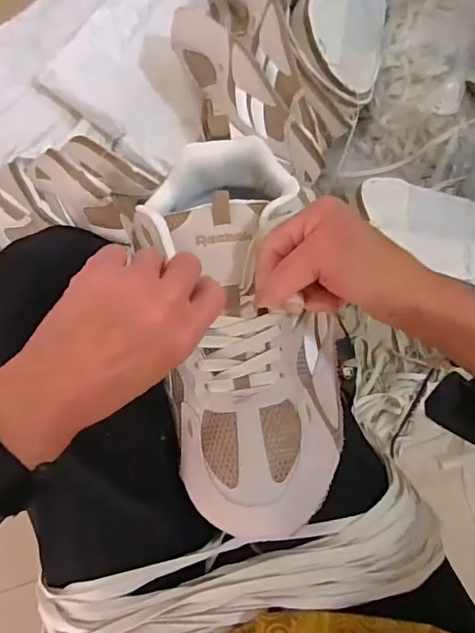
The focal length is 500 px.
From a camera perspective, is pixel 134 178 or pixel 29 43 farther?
pixel 29 43

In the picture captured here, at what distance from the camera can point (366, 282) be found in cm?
27.1

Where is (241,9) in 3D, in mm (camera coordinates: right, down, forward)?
(5, -365, 610)

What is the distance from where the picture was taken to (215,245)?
0.333 meters

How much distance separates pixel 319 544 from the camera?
1.127ft

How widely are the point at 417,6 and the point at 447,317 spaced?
618 mm

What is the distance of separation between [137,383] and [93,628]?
0.638 ft

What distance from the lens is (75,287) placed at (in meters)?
0.255

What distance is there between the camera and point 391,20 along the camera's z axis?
706mm

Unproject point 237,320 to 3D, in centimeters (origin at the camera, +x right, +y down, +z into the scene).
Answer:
(0.0, 0.3, 33.1)

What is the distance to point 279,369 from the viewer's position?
337 mm

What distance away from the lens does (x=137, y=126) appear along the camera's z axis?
2.263ft

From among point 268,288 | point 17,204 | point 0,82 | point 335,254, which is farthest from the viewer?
point 0,82

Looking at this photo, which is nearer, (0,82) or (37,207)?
(37,207)

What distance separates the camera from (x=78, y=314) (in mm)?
245

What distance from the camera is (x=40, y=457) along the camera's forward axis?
0.237 meters

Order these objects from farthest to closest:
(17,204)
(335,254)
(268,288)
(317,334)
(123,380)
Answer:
1. (17,204)
2. (317,334)
3. (268,288)
4. (335,254)
5. (123,380)

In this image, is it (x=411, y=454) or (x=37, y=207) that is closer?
(x=37, y=207)

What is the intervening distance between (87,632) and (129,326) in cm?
22.7

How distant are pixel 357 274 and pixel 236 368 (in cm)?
10.4

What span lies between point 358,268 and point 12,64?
24.68 inches

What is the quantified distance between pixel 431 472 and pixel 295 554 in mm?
452

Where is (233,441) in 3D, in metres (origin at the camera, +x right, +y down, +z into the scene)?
(-0.002, 0.080, 0.319)
